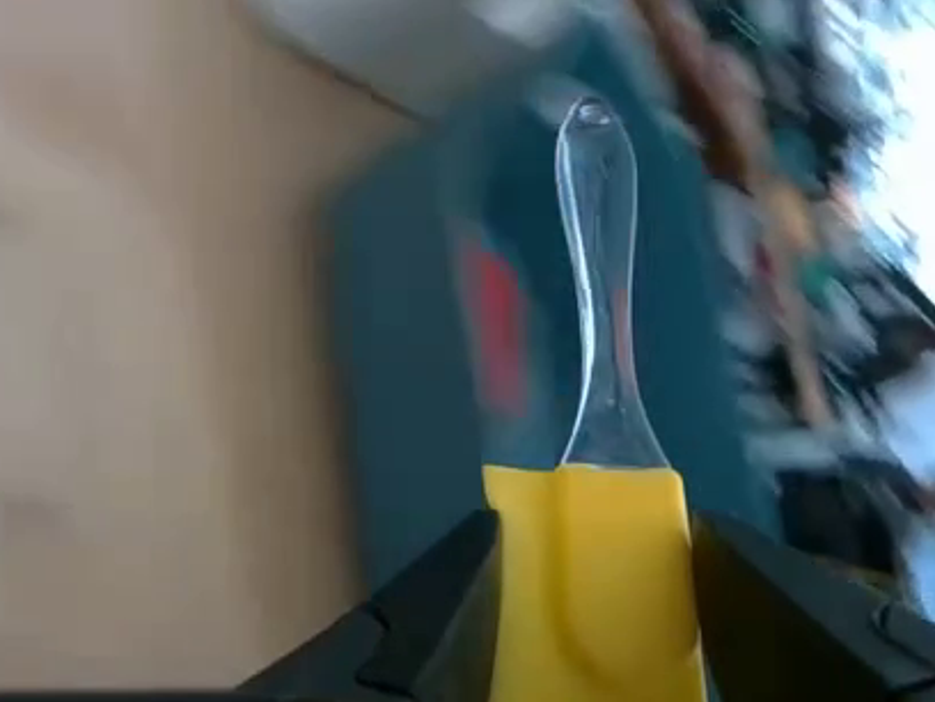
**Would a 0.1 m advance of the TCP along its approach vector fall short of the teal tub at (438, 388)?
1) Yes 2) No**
2)

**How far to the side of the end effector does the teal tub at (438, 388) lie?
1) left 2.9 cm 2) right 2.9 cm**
1)

